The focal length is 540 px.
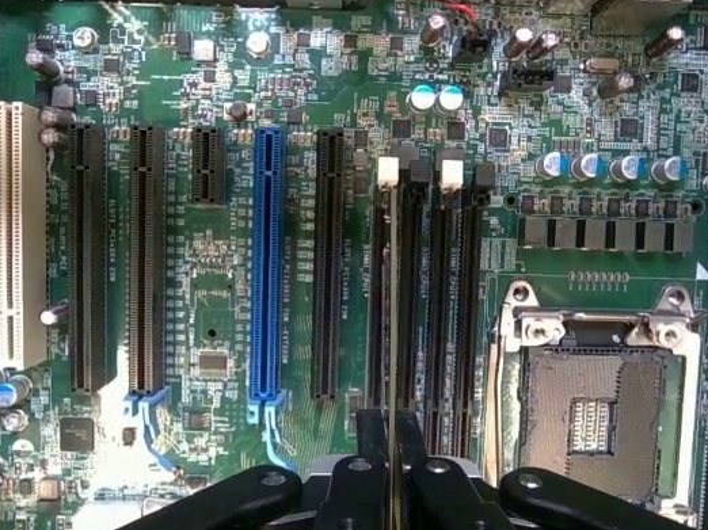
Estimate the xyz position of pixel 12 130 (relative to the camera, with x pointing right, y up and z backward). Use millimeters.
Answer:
(-107, 42, -164)

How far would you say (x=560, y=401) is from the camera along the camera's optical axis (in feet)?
0.619

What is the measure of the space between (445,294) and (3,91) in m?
0.166

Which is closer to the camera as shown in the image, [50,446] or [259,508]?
[259,508]

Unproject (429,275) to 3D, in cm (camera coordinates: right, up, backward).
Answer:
(2.6, -0.4, -18.5)

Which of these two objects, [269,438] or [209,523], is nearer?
[209,523]

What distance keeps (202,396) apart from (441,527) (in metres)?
0.121

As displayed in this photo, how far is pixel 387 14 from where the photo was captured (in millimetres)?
181

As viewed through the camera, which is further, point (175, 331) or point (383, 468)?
point (175, 331)

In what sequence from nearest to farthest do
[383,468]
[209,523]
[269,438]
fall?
[209,523] < [383,468] < [269,438]

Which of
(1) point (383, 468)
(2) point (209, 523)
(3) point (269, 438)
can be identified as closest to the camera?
(2) point (209, 523)

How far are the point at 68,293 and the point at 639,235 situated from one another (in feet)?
0.647

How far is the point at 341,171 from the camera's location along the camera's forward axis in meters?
0.177

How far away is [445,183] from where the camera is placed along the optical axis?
167 millimetres

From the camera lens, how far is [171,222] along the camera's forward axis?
183 mm

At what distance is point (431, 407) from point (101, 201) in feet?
0.439

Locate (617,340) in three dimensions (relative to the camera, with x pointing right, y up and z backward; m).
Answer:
(0.093, -0.027, -0.189)

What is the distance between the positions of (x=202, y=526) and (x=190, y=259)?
114mm

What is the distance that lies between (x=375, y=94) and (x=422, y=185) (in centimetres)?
3.9

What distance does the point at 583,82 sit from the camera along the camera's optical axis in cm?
18.4

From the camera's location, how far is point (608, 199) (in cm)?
18.7

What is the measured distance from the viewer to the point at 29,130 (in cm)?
16.7

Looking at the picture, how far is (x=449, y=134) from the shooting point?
183 mm
